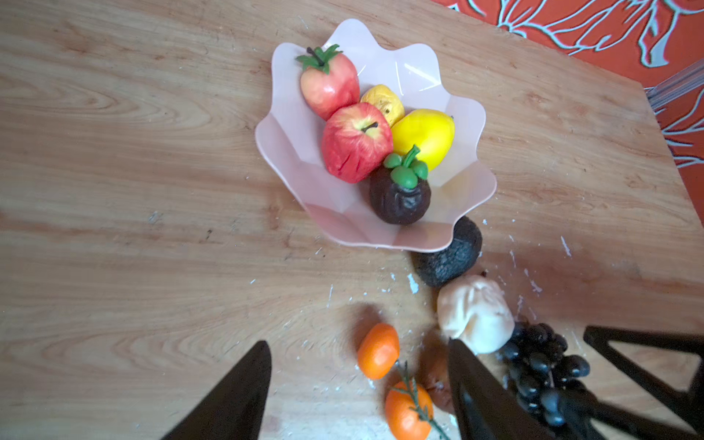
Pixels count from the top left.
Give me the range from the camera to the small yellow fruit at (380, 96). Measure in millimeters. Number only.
270

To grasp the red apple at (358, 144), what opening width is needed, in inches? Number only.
3

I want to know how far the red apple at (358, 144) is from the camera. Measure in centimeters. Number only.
23

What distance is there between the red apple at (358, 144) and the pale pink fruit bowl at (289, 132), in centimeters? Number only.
7

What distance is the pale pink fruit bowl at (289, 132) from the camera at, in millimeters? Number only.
246

